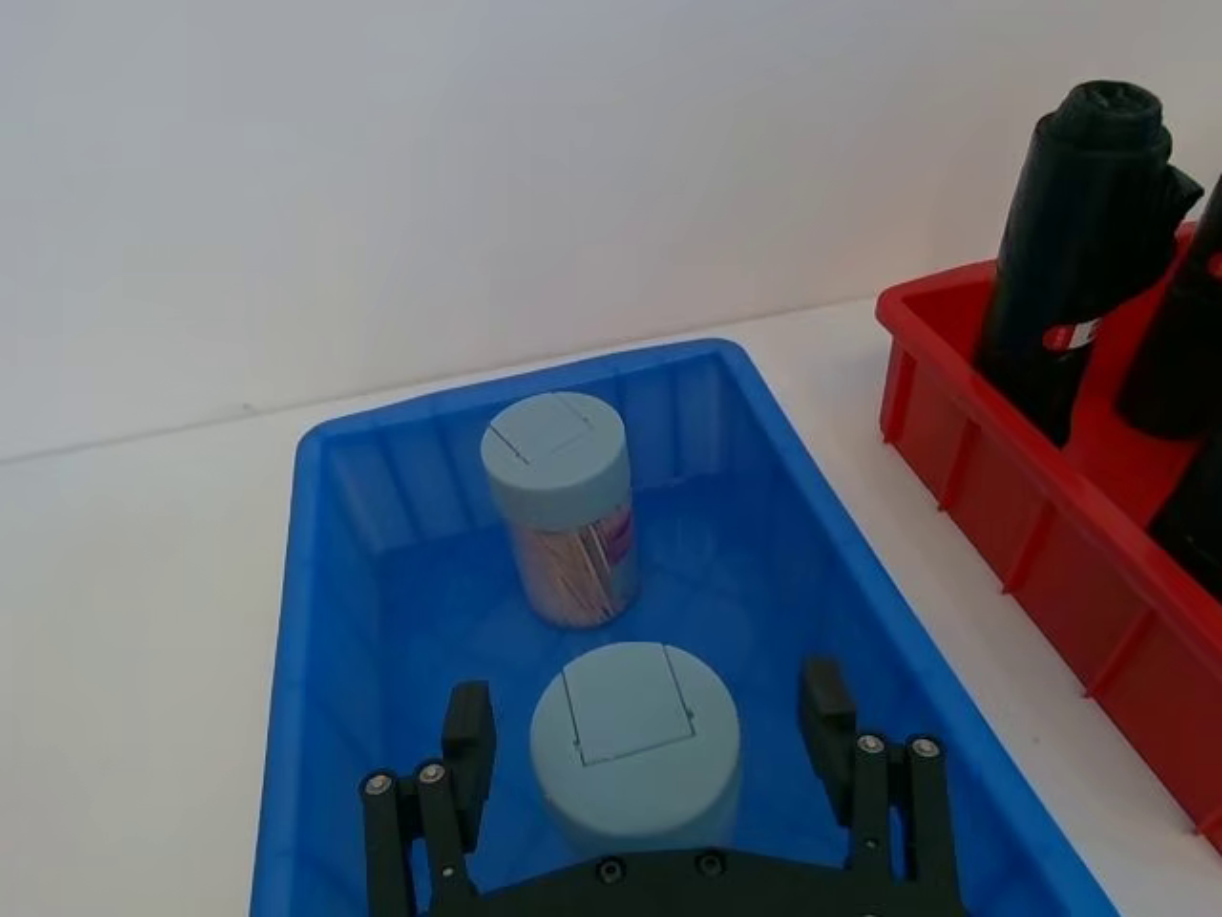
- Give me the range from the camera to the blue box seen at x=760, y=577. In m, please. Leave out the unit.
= 0.298
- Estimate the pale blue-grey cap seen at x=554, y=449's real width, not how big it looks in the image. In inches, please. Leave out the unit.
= 1.8
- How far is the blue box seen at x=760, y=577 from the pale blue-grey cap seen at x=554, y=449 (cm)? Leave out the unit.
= 10.8
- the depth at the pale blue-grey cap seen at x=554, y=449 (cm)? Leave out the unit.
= 24.2
